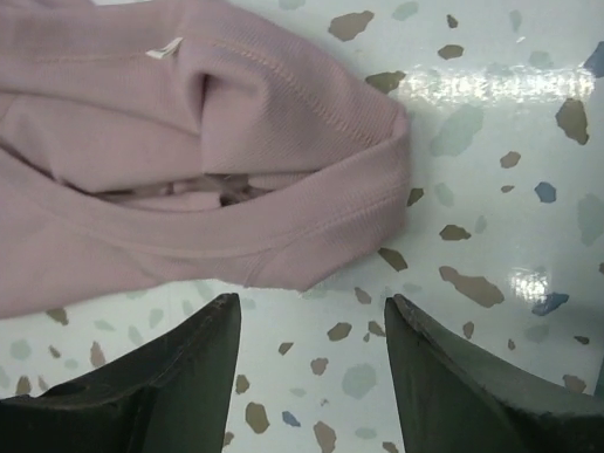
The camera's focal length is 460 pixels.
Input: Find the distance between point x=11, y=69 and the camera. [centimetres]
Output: 23.6 cm
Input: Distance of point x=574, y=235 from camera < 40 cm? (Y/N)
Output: Y
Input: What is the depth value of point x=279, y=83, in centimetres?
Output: 18.7 cm
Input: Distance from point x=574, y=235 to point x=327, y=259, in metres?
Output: 0.107 m
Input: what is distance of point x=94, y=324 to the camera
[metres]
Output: 0.286 m
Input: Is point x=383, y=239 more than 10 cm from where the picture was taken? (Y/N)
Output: Y
